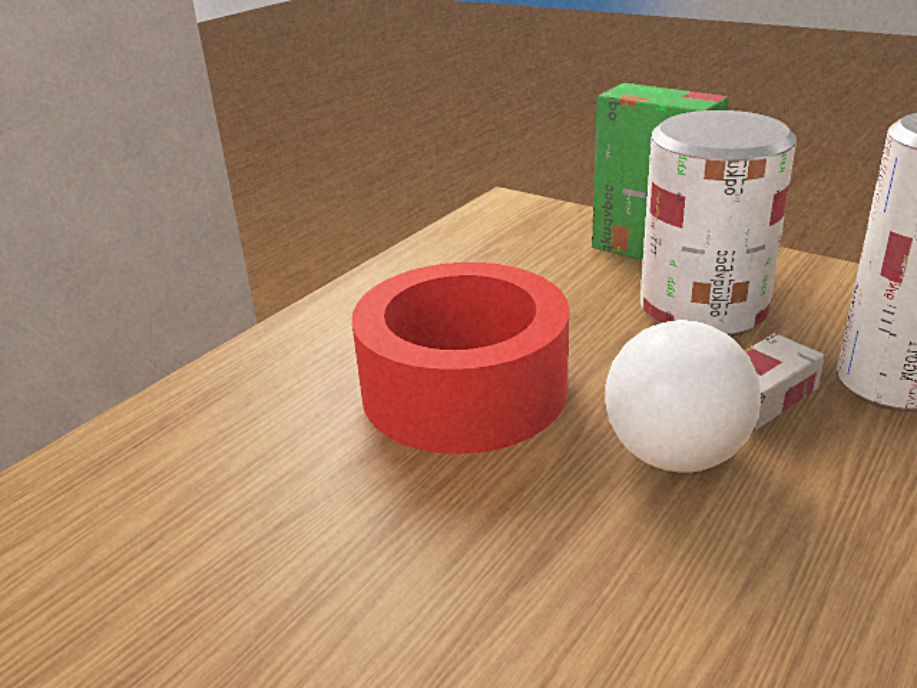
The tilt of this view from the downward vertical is 59 degrees.
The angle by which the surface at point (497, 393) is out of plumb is 0 degrees.
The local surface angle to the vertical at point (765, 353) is 90 degrees.
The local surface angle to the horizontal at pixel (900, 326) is 90 degrees.
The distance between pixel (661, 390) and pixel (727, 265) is 13.5 centimeters.
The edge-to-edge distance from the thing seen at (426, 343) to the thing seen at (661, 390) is 2.8 centimeters.
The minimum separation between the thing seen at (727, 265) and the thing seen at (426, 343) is 7.0 centimeters.
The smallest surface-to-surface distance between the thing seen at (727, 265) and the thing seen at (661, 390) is 7.2 centimeters.
